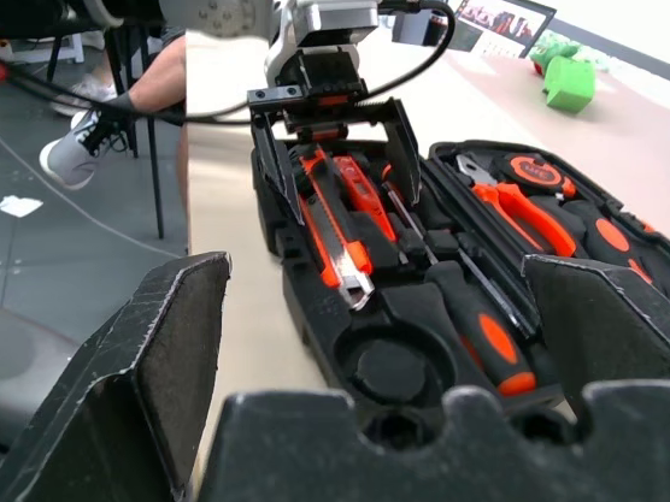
Checking: how far is the spot at pixel column 399, row 335 from my camera right now? [cm] Roughly is fine. -> 25
Checking: how far is the spot at pixel column 148, row 290 from my camera right now? [cm] Roughly is fine. -> 7
Checking: how far is the spot at pixel column 166, row 453 from my camera right now? [cm] Roughly is fine. -> 7
Checking: how far is the spot at pixel column 479, row 179 from my camera right now? [cm] Roughly is fine. -> 38
Checking: how far is the spot at pixel column 25, row 395 from my camera right now? [cm] Roughly is fine. -> 33
Checking: how far is the spot at pixel column 491, row 148 from my camera right now? [cm] Roughly is fine. -> 42
Using depth, how far is the spot at pixel column 166, row 453 from the spot at pixel column 399, row 335? [cm] Roughly is fine. -> 19
Can you estimate how far the spot at pixel column 479, row 179 is from the spot at pixel column 491, row 148? [cm] Roughly is fine. -> 6
